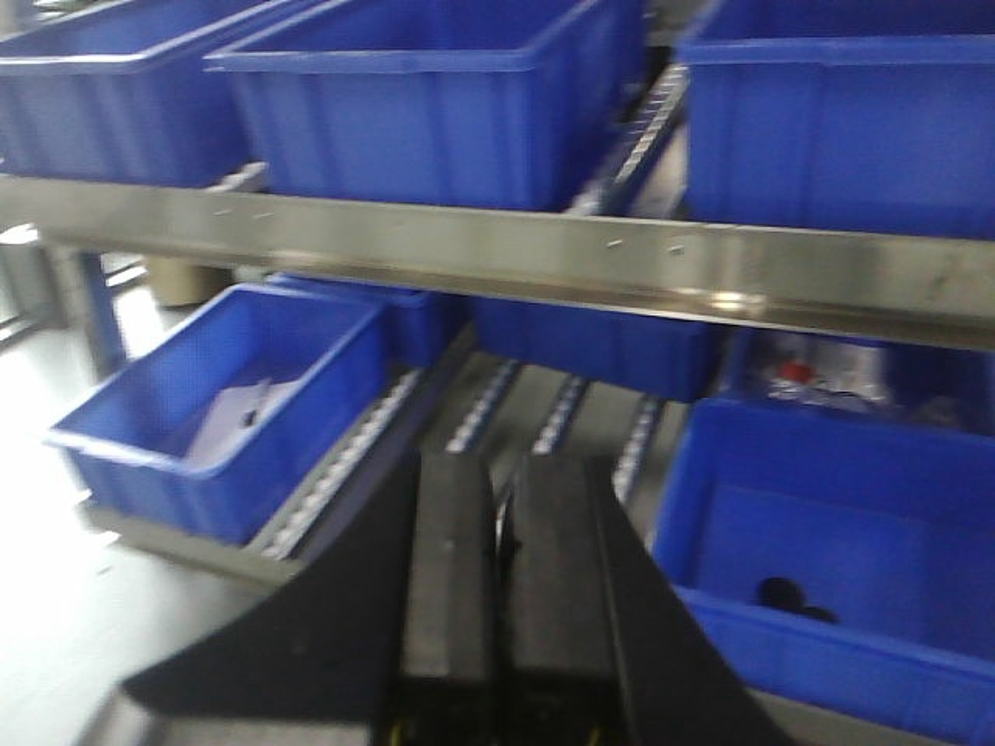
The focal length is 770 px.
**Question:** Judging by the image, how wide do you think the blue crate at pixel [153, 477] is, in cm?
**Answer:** 53.8 centimeters.

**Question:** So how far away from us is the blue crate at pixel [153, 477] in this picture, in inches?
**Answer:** 45.0 inches.

